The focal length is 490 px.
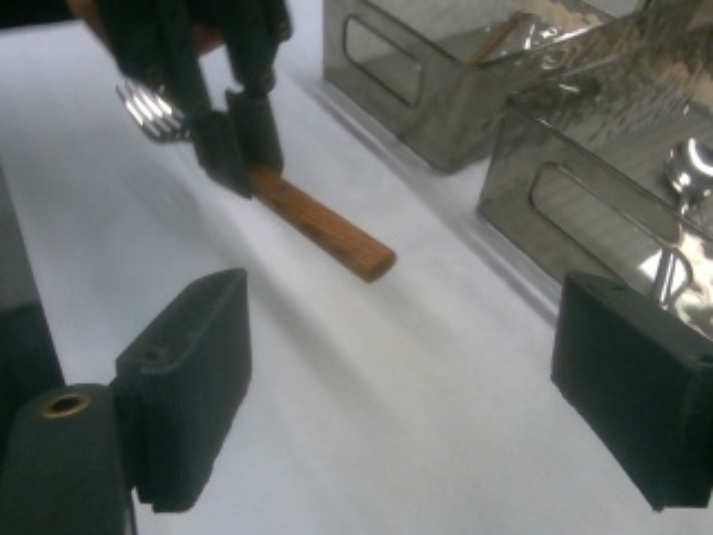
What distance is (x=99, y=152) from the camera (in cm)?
30.8

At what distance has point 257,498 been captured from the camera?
18.7cm

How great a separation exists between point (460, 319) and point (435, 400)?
0.155ft

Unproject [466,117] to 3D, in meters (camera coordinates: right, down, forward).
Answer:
(0.065, -0.089, 0.286)

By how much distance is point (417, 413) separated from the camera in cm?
21.4

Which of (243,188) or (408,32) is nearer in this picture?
(243,188)

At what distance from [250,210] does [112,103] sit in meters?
0.151

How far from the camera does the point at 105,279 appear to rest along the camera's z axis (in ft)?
0.811

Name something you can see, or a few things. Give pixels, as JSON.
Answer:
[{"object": "tines", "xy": [150, 110]}]

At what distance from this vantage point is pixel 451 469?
199 millimetres

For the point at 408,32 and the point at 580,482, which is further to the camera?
the point at 408,32

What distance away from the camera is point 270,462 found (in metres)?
0.196

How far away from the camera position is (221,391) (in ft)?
0.274

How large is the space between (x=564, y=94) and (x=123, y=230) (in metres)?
0.260

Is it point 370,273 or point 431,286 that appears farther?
point 431,286

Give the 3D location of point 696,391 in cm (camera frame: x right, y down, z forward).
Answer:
(4.8, 1.7, 6.7)

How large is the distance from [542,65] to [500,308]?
15.1 cm

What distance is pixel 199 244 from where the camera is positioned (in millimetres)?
267
